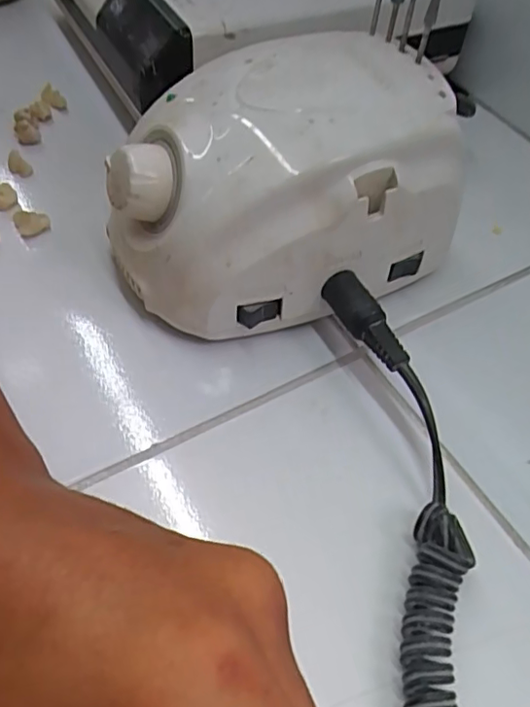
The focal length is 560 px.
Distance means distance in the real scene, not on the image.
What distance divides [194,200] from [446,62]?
0.757ft

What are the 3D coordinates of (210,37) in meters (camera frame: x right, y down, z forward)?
(-0.026, -0.150, 0.269)

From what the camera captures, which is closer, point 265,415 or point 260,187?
point 260,187

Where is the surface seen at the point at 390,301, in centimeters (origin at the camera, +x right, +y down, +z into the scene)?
(5.8, -2.4, 26.4)

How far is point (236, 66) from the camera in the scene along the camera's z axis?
22.5cm

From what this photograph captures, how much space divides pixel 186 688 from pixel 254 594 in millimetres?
28

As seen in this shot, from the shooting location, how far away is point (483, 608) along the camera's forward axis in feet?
0.600

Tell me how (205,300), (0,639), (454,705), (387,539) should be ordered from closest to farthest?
(0,639)
(454,705)
(387,539)
(205,300)

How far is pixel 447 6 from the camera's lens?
0.317 meters

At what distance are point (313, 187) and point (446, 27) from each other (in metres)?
0.195

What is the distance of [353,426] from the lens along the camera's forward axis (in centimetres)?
22.8

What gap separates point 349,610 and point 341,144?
164 millimetres

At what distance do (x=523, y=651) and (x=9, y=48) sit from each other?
1.481ft

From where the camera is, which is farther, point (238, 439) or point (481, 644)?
point (238, 439)

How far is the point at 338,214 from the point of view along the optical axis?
0.690 feet

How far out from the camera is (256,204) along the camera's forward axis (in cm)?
20.3

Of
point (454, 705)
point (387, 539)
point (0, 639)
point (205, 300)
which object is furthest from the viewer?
point (205, 300)

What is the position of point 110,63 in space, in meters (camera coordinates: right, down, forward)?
(-0.088, -0.165, 0.320)

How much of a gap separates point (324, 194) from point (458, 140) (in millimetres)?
66

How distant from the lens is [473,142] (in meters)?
0.308

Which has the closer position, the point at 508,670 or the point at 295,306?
the point at 508,670

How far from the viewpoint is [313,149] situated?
0.667 feet

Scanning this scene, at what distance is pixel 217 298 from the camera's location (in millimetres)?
219
